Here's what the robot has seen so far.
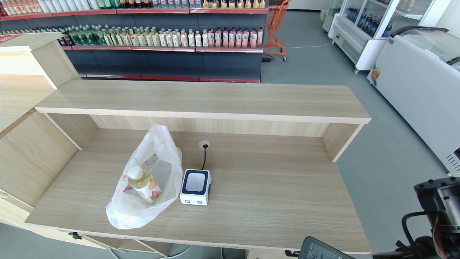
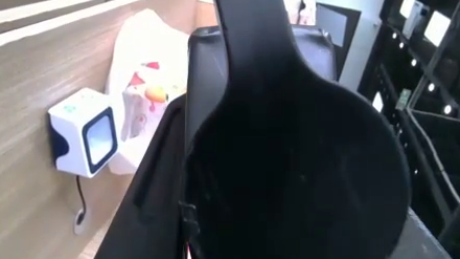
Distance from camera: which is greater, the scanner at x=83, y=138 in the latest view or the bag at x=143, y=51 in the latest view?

bag

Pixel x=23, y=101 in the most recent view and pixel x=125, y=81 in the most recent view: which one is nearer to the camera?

pixel x=23, y=101 in the most recent view

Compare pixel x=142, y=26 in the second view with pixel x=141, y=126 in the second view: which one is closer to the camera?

pixel x=142, y=26 in the second view

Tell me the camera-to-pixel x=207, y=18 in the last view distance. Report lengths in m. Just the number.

1.034

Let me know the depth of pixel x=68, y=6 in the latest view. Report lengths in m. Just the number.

0.611

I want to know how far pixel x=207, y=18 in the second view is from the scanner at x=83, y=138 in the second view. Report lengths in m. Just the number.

0.661

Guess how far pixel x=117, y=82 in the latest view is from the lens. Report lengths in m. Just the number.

0.576

